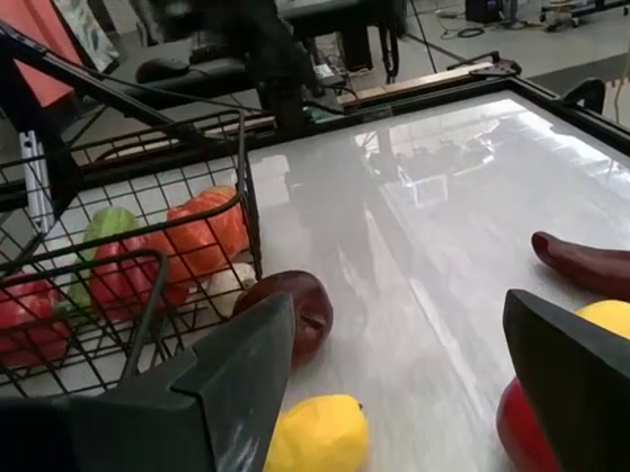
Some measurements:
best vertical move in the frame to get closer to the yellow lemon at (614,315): down
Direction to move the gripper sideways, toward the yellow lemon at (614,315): right.
